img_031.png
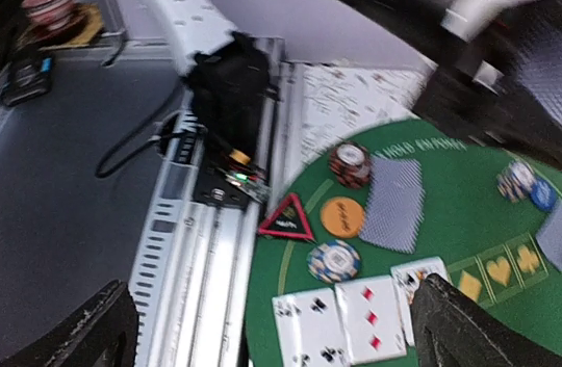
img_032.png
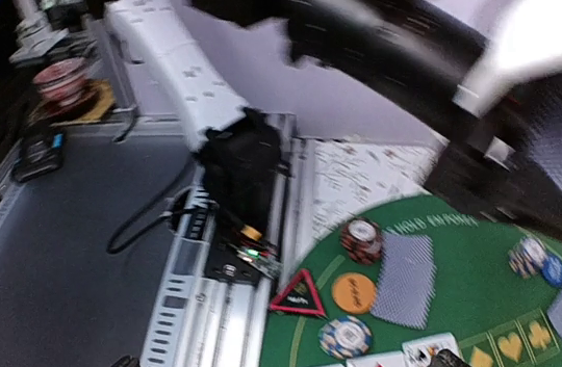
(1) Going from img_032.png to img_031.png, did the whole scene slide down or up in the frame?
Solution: up
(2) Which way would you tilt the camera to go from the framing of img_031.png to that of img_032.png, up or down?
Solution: up
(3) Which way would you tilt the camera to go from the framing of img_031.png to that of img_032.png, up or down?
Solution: up
